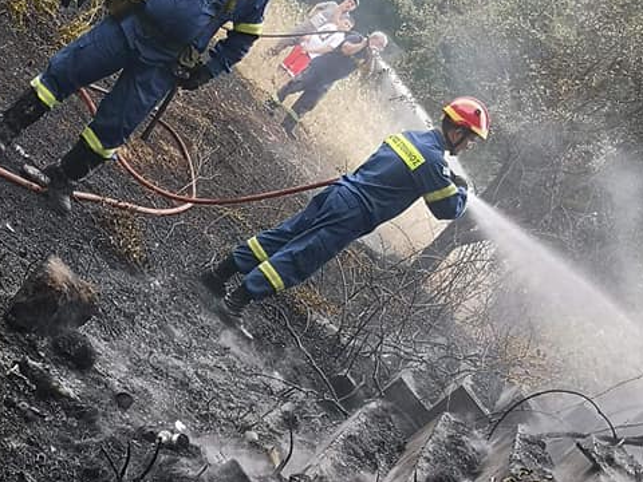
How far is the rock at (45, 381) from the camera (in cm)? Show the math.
Edges: (21, 357), (75, 405)
Physical size ≈ 27.1 cm
Size in pixels = √((75 - 21)² + (405 - 357)²) = 72 px
Focal length ≈ 950 px
Depth = focal length × physical size / size in pixels = 950 × 27.1 / 72 = 357.6 cm
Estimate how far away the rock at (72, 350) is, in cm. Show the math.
Edges: (57, 335), (95, 363)
Physical size ≈ 19.1 cm
Size in pixels = √((95 - 57)² + (363 - 335)²) = 47 px
Depth = focal length × physical size / size in pixels = 950 × 19.1 / 47 = 386.1 cm
